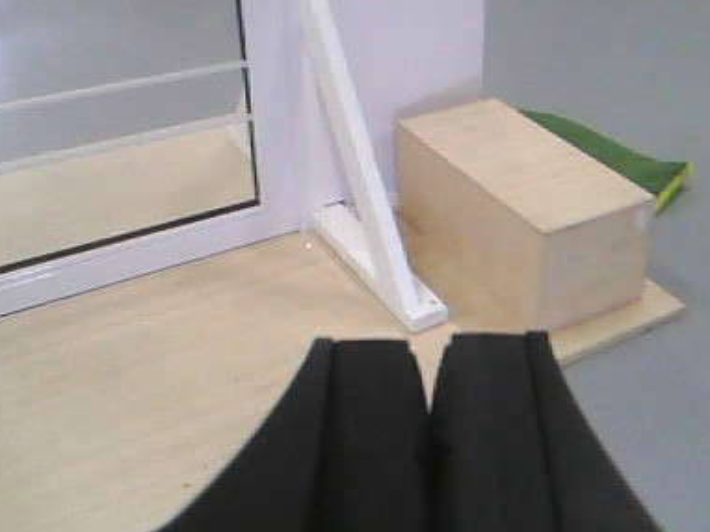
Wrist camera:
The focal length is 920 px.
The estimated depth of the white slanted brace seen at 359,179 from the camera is 1.58 metres.
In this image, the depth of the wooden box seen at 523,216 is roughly 1.48 metres.
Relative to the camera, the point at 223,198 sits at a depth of 1.76 metres.
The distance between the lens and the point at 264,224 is 1.80 metres.
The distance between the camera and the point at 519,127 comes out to 1.74 metres.
